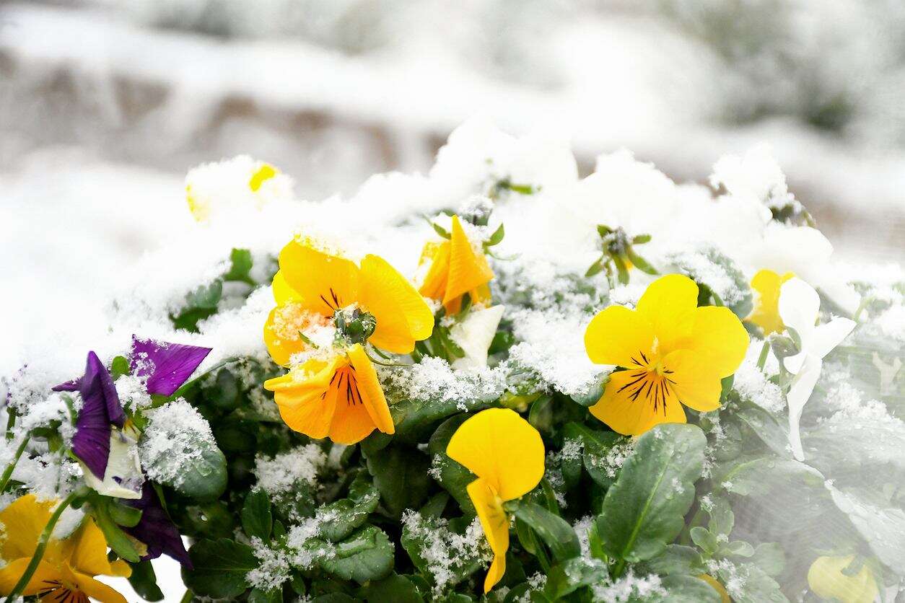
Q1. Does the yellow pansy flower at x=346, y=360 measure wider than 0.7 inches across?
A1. Yes

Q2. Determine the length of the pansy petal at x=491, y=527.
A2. 1 inch

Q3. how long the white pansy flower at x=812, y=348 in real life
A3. 2 inches

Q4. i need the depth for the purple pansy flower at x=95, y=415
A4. 12 inches

